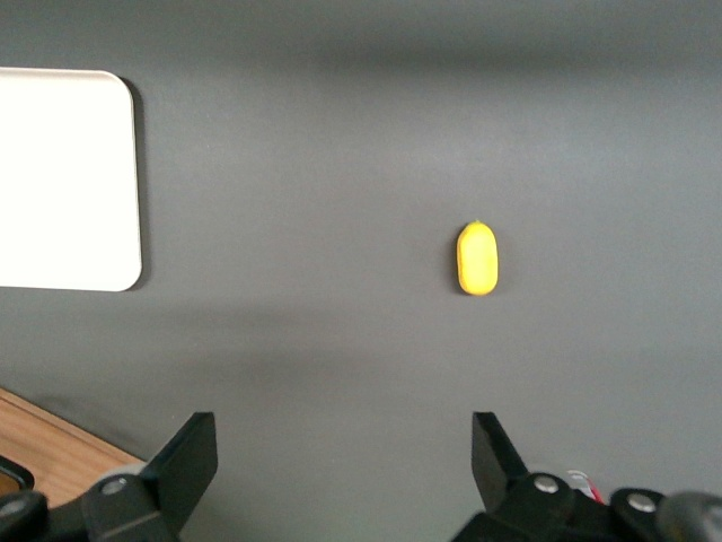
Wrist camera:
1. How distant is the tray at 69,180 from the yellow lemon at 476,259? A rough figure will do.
50 cm.
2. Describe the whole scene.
A small, oblong yellow object that looks like a lemon lies on a plain gray surface, with a white, flat, round-cornered object at the upper left. The two black jaws of an open gripper reach in from the bottom edge. A piece of wood-grained material shows at the lower left, and a small bit of something white and red peeks out behind the right jaw.
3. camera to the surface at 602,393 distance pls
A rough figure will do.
56 cm.
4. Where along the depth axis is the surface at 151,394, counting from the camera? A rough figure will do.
57 cm.
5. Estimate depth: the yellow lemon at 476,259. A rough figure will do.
48 cm.
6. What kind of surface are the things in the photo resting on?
A plain, smooth gray surface
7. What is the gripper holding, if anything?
Nothing
